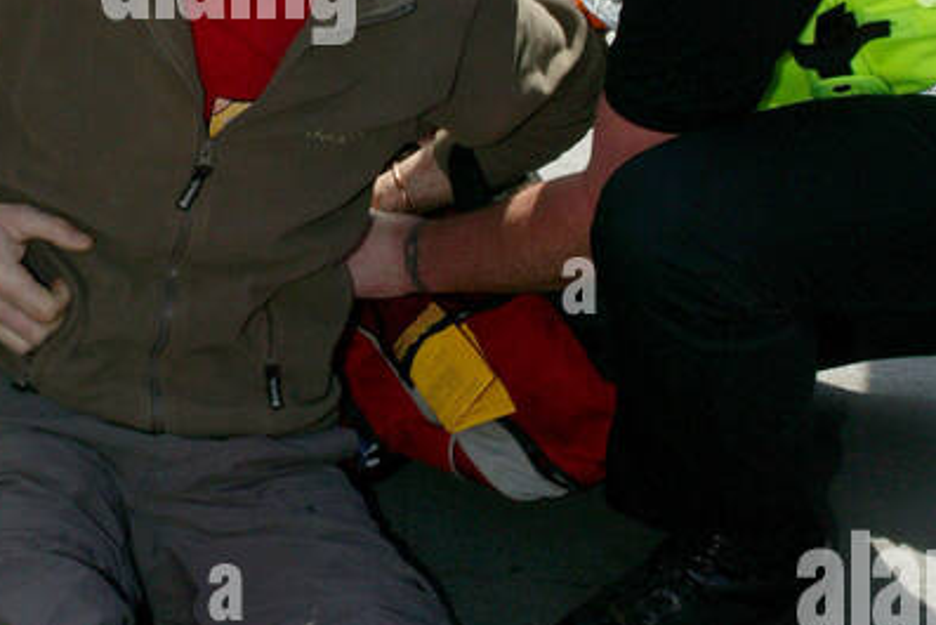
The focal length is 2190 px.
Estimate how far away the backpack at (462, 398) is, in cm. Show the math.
Endpoints: (344, 398), (615, 398)
Real size: about 32.5 cm
Size in the image = 615 - 344 = 271 px
Depth = focal length * real size / size in the image = 2190 * 32.5 / 271 = 262.6 cm
